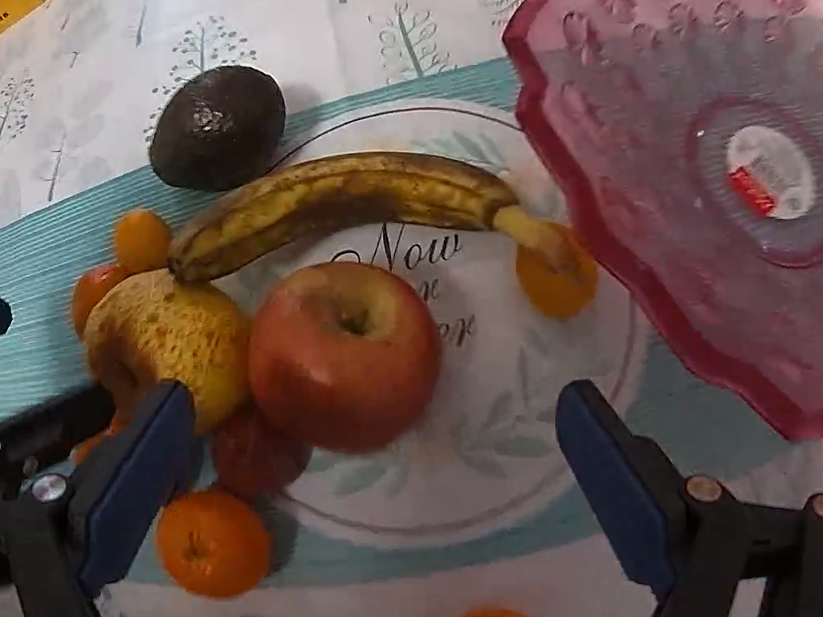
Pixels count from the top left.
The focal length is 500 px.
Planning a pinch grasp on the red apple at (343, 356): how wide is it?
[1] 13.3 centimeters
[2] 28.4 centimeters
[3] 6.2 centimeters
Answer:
3
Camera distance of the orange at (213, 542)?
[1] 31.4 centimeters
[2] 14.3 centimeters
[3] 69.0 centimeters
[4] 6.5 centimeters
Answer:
2
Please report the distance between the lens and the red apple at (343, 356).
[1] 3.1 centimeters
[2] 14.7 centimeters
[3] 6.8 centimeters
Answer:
2
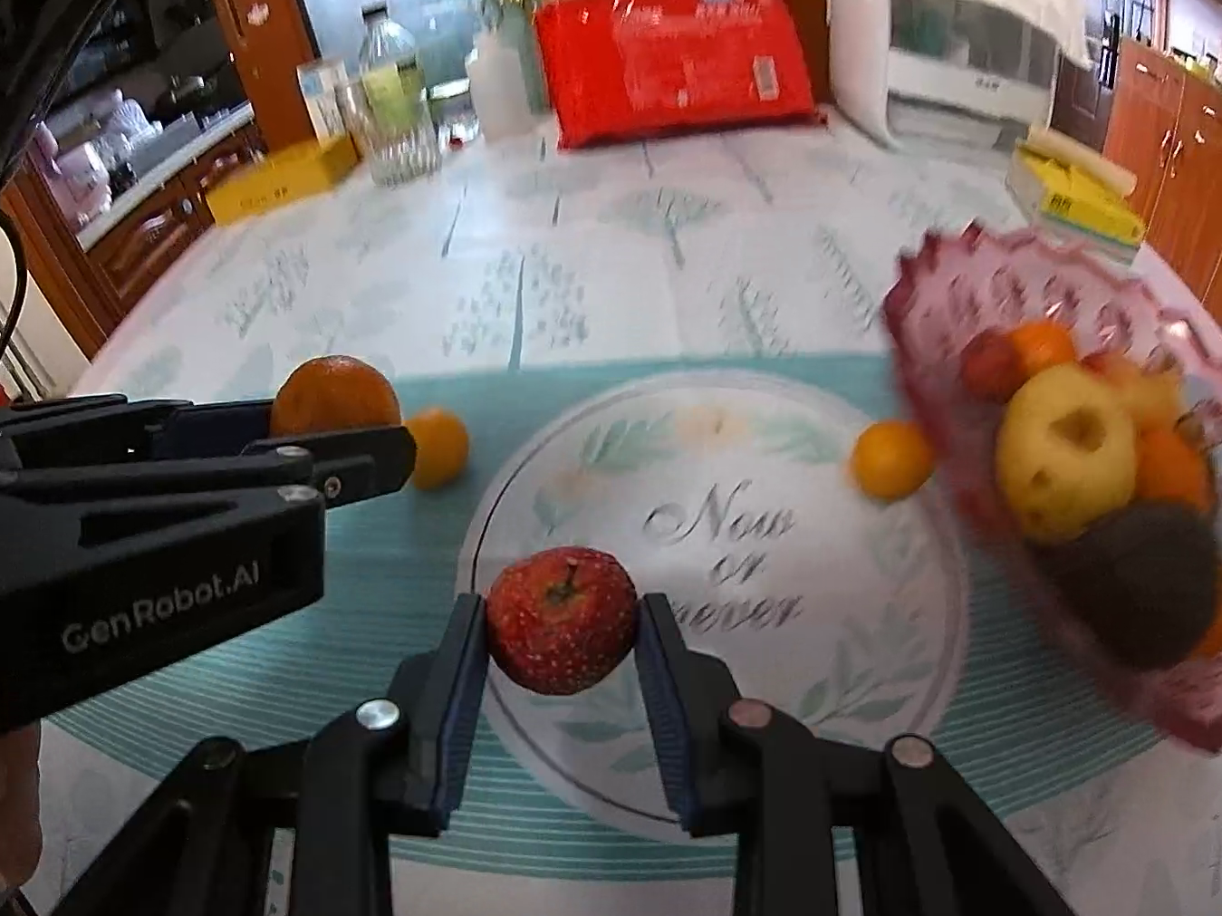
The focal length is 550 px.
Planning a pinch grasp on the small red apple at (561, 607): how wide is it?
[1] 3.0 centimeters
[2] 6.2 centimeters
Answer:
1
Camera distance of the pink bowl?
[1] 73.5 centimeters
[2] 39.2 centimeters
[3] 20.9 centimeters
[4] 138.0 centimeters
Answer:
3
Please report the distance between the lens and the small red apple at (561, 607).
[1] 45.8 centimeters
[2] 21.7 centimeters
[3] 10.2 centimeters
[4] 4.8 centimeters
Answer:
3
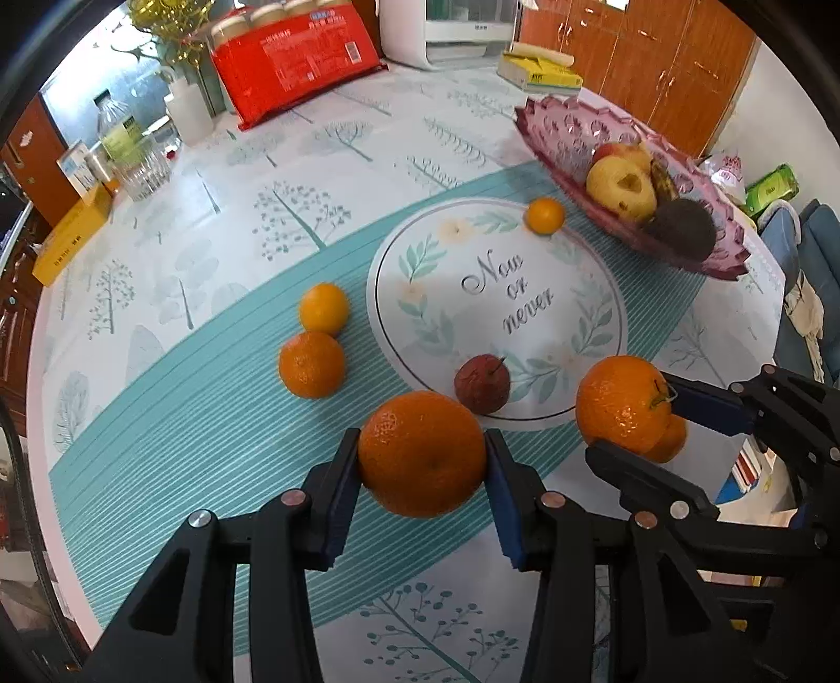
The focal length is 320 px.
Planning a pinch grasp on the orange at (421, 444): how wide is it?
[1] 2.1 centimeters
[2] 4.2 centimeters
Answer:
2
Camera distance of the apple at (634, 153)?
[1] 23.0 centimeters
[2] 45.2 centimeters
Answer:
1
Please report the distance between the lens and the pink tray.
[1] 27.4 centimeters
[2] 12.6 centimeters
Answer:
1
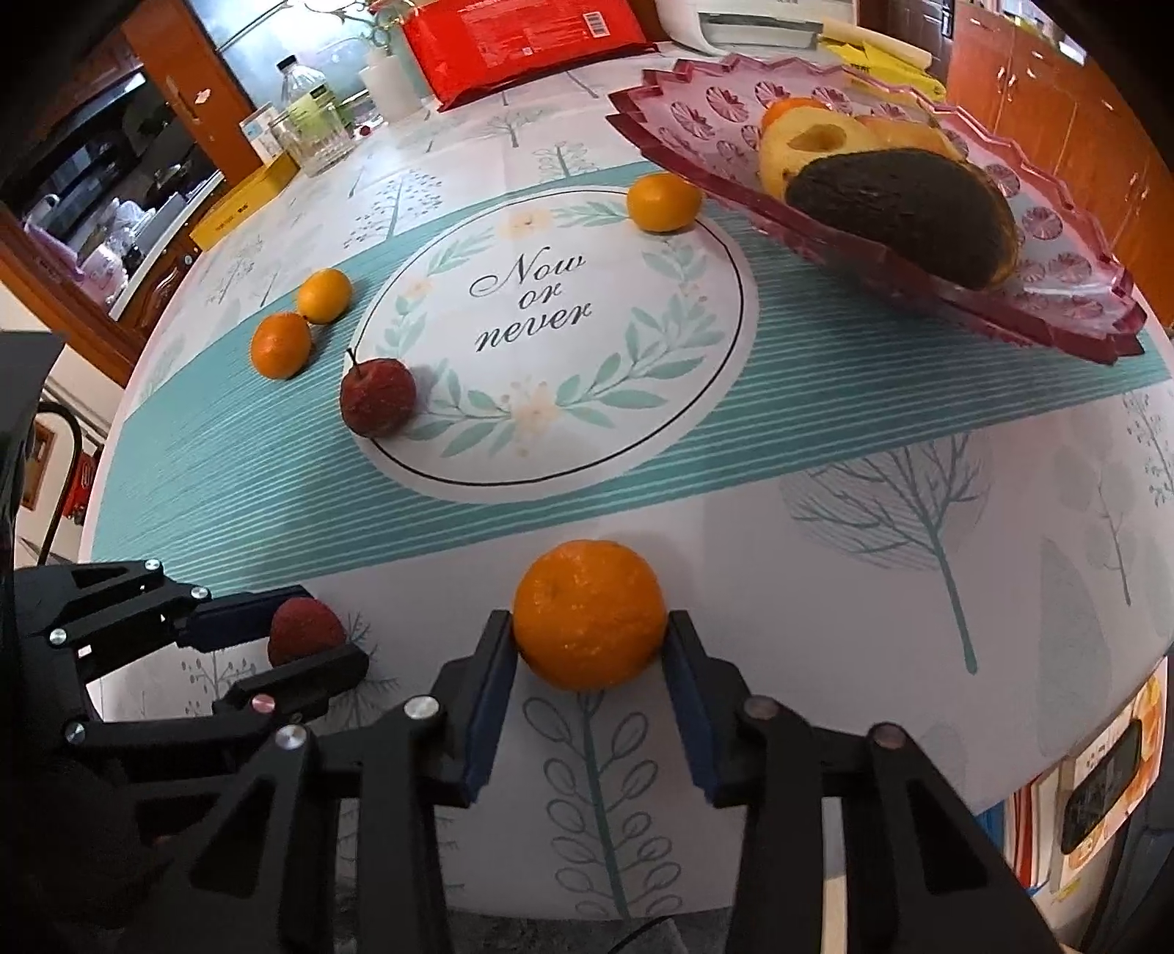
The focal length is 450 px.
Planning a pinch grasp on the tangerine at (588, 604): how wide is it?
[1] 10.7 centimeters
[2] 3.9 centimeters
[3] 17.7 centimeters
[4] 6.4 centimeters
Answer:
2
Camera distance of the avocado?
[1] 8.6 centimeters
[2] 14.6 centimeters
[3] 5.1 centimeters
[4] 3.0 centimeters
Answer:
1
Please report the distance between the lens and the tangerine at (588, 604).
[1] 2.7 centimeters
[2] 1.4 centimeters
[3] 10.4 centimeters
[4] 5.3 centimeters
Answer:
3
